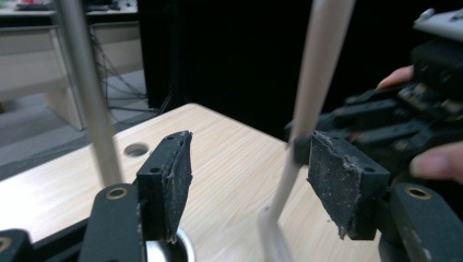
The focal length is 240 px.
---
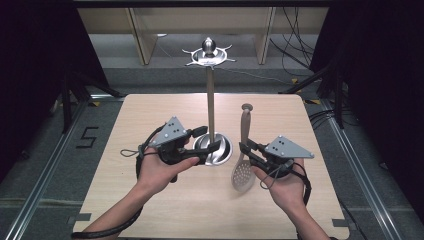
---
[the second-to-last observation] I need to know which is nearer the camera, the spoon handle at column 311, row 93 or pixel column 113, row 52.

the spoon handle at column 311, row 93

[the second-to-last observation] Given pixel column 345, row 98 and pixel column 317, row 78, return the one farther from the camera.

pixel column 345, row 98

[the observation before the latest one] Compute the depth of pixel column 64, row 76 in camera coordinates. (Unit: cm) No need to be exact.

135 centimetres

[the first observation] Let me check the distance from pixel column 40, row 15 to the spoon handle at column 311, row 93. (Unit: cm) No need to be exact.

106 centimetres

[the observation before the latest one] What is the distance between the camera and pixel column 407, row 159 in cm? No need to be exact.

15 centimetres

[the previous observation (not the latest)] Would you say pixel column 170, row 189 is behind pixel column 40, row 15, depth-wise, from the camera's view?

nope

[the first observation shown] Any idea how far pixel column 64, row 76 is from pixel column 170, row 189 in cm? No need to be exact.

161 centimetres

